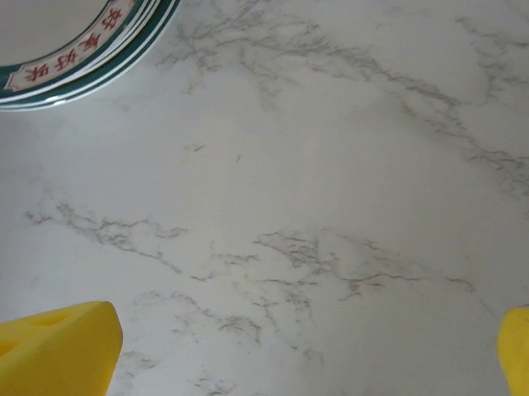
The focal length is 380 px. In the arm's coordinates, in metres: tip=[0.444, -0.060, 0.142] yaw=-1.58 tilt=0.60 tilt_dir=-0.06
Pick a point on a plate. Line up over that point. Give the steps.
Plate: at (111, 70)
Where the gripper would land: (303, 275)
Gap right in the picture ≈ -0.105 m
Gap up in the picture ≈ 0.110 m
Picture right, in the arm's axes = (cos(yaw), sin(yaw)) = (cos(-1.58), sin(-1.58)) = (-0.009, -1.000)
Picture up, in the arm's axes = (-sin(yaw), cos(yaw)) = (1.000, -0.009)
Move = gap right × picture right + gap up × picture up = -0.105 × (-0.009, -1.000) + 0.110 × (1.000, -0.009) = (0.111, 0.104) m
Goal = tip + move = (0.444, -0.060) + (0.111, 0.104) = (0.555, 0.044) m
Length of the move = √(0.111² + 0.104²) = 0.152 m
Already lined up (within 0.02 m)? 0.152 ≥ 0.02, so no
